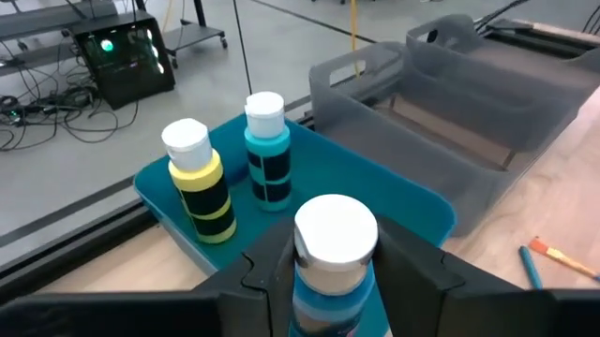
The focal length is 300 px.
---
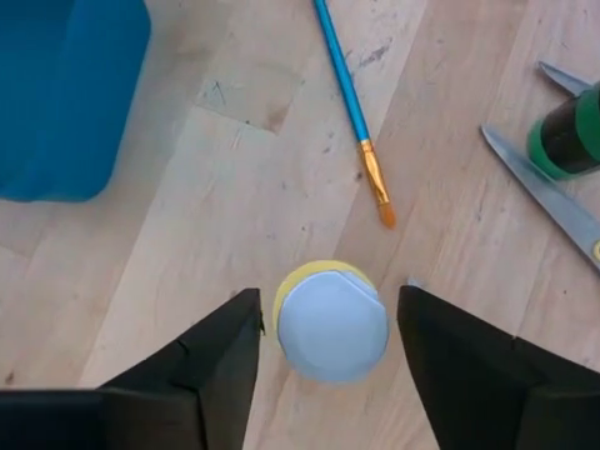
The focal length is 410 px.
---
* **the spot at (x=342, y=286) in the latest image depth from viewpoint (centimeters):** 9.7
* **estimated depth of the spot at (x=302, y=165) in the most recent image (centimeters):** 20.0
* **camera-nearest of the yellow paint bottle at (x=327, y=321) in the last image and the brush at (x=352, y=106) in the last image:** yellow paint bottle
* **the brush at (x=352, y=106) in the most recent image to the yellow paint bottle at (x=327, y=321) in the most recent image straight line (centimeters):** 13.1
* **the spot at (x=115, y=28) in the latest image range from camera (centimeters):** 16.7
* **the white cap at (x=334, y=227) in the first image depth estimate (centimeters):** 9.2
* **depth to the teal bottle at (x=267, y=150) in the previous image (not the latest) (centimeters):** 21.6
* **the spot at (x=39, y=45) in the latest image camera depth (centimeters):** 20.7
